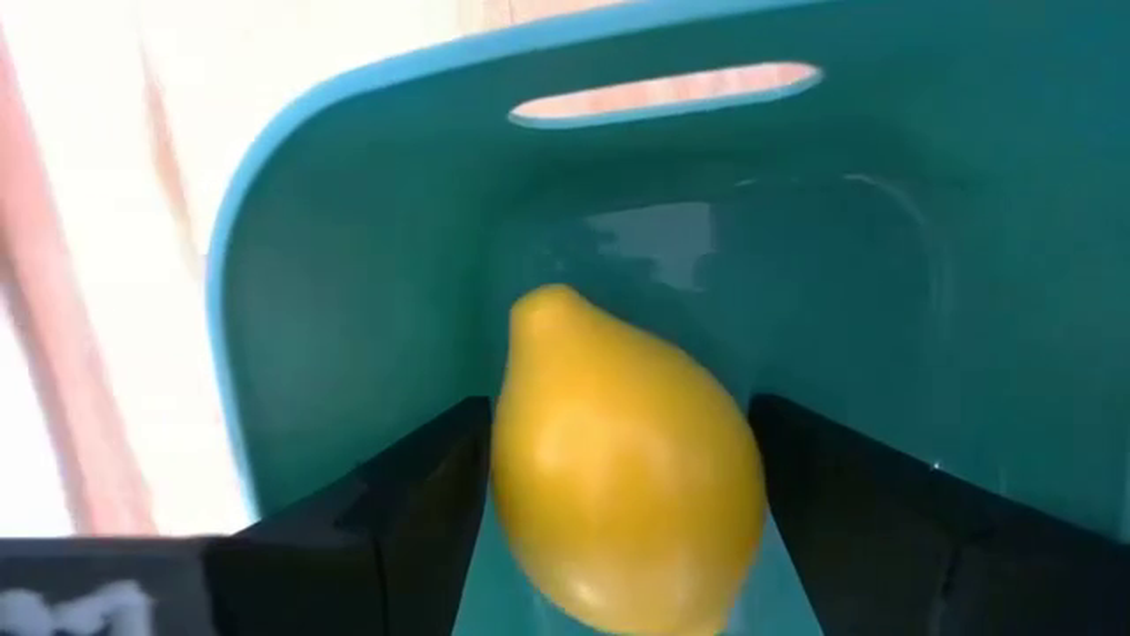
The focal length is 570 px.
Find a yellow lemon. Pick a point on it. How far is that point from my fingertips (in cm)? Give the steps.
Where the fingertips would meet: at (623, 417), depth ≈ 10.9 cm
Yellow lemon: at (629, 469), depth ≈ 8.1 cm
Ahead = object depth - fingertip depth = 8.1 - 10.9 = -2.8 cm
Right of the fingertips ≈ -0.2 cm
Down from the fingertips ≈ 0.3 cm
Straight-line distance = sqrt(ahead^2 + right^2 + down^2) = sqrt((-2.8)^2 + (-0.2)^2 + 0.3^2) = 2.8 cm
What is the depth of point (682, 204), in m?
0.10
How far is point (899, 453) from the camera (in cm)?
7.7
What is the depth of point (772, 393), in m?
0.10
